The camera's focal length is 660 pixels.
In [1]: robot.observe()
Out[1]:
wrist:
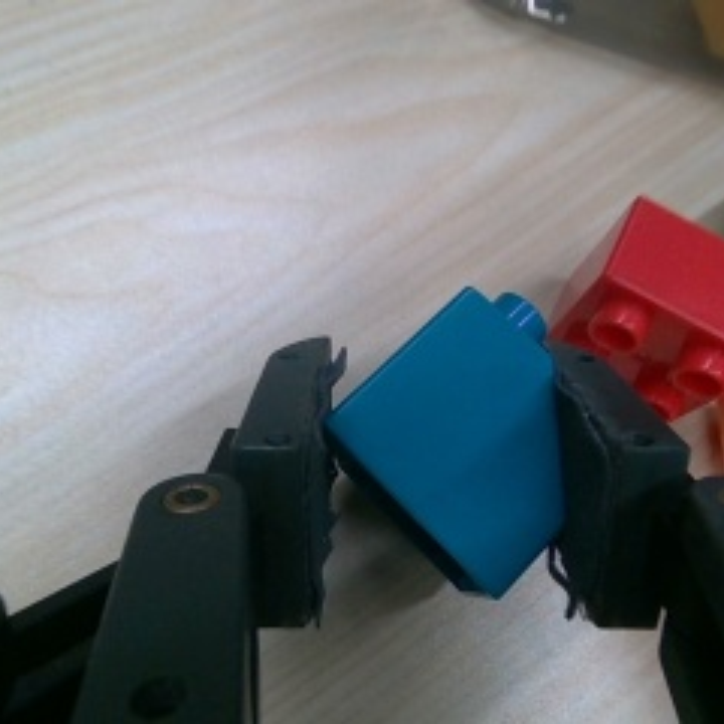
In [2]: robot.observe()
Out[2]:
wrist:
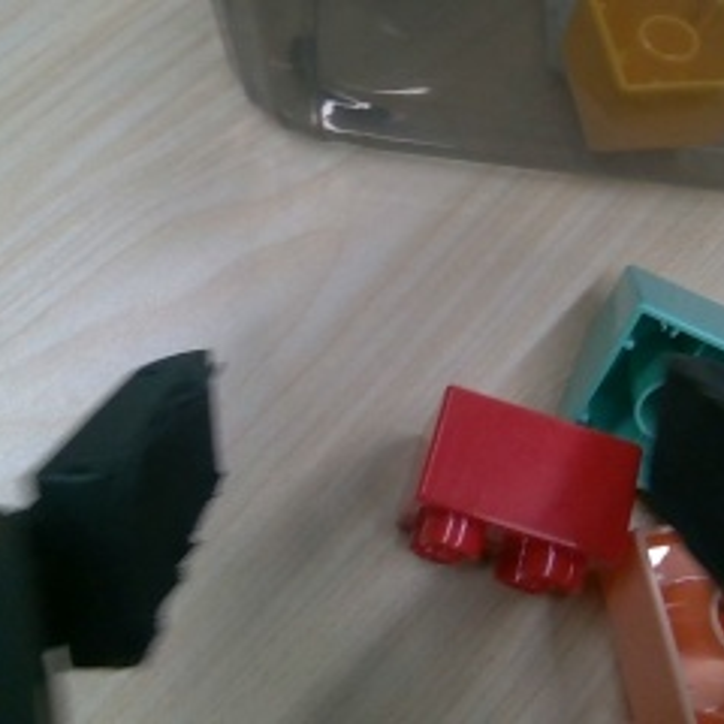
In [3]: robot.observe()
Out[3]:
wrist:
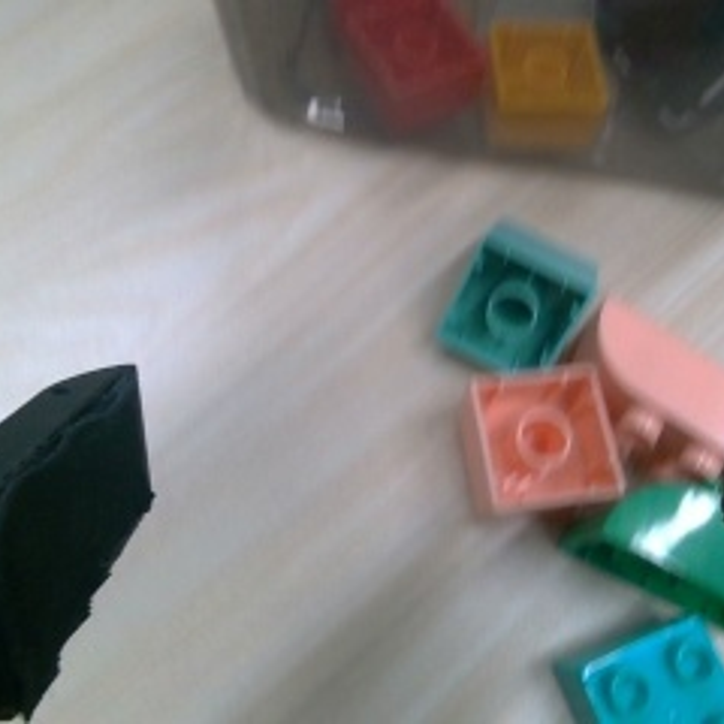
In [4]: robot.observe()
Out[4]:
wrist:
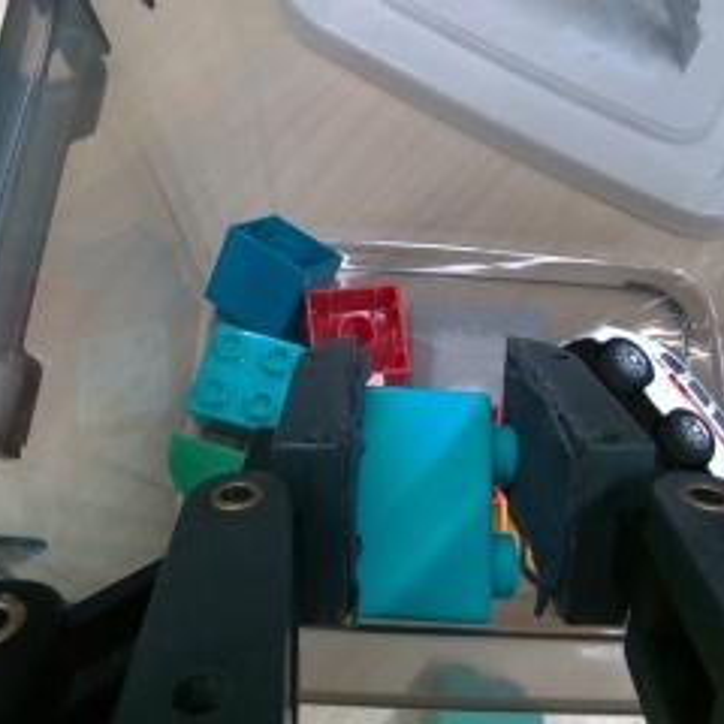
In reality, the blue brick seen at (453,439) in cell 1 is 3.1 centimetres wide.
